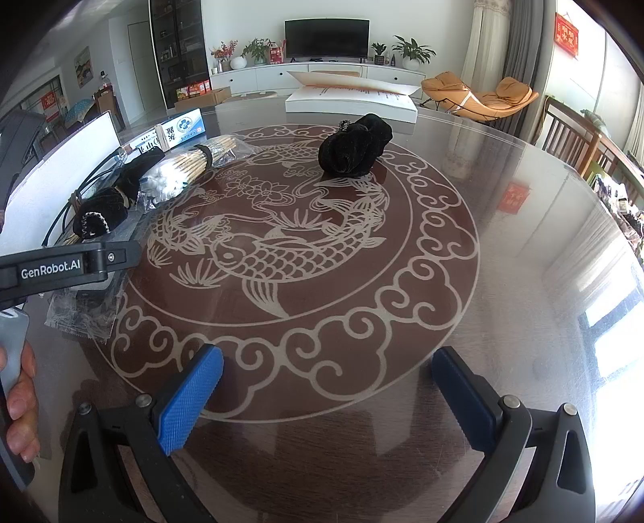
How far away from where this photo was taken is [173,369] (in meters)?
0.109

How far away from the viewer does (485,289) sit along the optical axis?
0.139 metres

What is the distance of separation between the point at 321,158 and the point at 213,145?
11.2 cm

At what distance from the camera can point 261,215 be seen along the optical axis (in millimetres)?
177

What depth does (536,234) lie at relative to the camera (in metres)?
0.175

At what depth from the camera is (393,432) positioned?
94mm

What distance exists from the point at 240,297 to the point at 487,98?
2.303 meters

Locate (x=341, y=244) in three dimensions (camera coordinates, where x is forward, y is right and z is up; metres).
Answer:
(0.160, 0.010, 0.021)

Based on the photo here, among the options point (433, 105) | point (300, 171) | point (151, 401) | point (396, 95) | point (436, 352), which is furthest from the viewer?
point (433, 105)

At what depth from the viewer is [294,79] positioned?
2057 millimetres

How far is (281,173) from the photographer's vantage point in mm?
213

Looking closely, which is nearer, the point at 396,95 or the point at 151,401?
the point at 151,401

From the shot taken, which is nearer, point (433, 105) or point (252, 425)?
point (252, 425)

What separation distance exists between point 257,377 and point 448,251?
144 mm

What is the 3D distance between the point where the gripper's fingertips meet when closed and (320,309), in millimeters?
19

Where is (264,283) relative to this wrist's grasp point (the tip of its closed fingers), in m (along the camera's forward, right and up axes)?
(0.013, -0.037, 0.033)

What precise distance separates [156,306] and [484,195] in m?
0.296

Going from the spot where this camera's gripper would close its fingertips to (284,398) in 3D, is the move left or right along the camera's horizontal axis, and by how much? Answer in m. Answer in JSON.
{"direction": "left", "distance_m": 0.021}

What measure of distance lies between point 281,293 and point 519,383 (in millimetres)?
152

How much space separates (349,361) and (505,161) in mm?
369

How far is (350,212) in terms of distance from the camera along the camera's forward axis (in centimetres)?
17.9

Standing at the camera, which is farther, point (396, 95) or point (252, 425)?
point (396, 95)

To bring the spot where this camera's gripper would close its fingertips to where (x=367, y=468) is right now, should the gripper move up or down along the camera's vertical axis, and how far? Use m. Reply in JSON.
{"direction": "down", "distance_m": 0.048}

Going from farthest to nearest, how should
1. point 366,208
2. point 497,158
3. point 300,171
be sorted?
point 497,158, point 300,171, point 366,208

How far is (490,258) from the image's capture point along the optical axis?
15.5 centimetres

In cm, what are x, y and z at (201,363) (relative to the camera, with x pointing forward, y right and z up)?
(9.1, -5.3, -3.7)

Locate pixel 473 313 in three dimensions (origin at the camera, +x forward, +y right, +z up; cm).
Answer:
(12.9, 8.9, -2.2)
